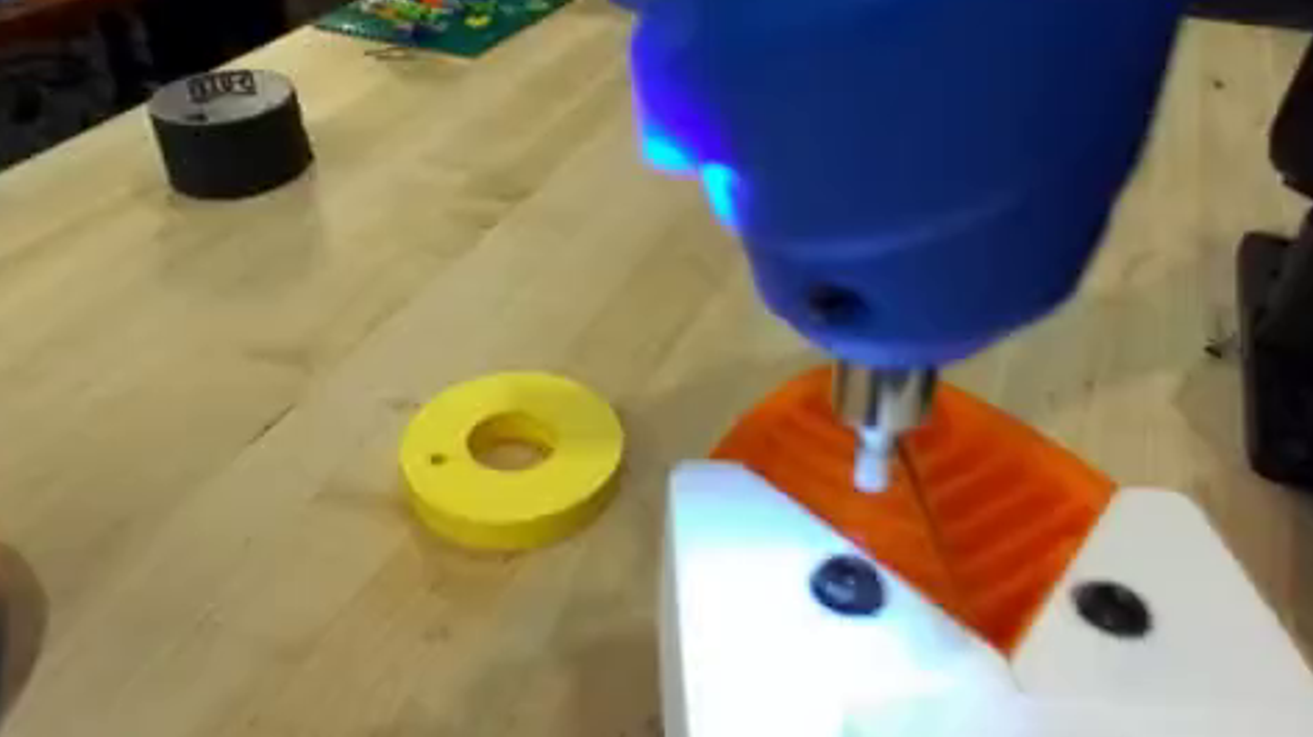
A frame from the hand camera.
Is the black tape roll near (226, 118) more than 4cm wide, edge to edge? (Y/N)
Y

